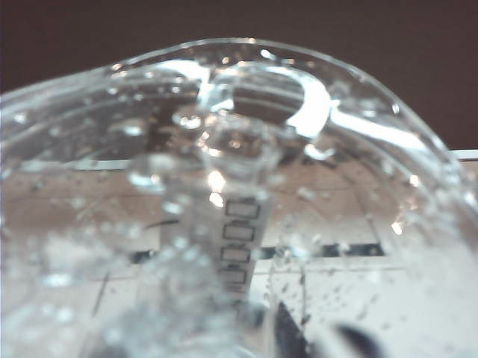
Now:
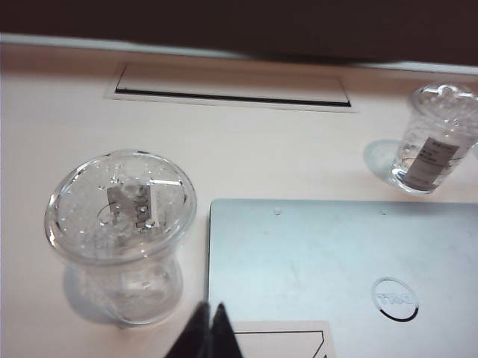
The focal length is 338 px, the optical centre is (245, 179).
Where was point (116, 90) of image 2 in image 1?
out of view
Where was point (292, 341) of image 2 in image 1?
out of view
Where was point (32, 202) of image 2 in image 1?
out of view
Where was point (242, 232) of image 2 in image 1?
out of view
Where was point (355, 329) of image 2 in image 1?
out of view
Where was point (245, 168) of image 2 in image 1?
out of view
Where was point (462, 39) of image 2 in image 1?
out of view
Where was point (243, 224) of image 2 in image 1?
out of view
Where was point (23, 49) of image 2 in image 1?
out of view
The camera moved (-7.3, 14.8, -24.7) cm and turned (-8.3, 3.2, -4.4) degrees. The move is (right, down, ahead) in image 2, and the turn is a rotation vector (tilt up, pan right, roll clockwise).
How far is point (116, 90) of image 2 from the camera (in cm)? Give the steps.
Match in image 1: out of view, so can't triangulate
Depth ≈ 52.7 cm
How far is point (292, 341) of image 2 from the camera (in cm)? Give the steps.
Match in image 1: out of view, so can't triangulate
Depth ≈ 26.4 cm
